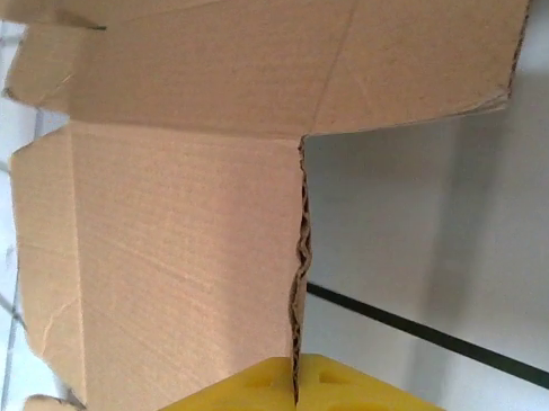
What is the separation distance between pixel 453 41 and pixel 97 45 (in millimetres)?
165

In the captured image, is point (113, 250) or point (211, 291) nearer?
point (211, 291)

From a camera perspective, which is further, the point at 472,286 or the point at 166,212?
the point at 166,212

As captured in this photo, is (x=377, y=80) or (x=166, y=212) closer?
(x=377, y=80)

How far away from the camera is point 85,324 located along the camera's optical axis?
220 mm

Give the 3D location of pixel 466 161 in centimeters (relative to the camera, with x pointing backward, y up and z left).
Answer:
(-11.9, 1.2, -5.2)

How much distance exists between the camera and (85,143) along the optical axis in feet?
0.666

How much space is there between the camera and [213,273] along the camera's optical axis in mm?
148

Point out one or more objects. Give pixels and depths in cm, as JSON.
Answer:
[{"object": "box", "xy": [174, 269], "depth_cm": 16.4}]

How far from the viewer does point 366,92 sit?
0.113 m

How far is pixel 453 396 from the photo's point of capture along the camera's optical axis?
0.117m

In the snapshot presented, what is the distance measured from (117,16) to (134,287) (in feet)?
0.391

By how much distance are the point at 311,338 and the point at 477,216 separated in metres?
0.068

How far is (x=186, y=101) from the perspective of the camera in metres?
0.158

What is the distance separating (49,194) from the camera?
226mm

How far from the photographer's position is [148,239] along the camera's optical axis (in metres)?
0.174

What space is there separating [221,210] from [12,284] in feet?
0.876

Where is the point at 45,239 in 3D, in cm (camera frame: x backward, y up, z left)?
(-23.2, -1.8, 11.8)
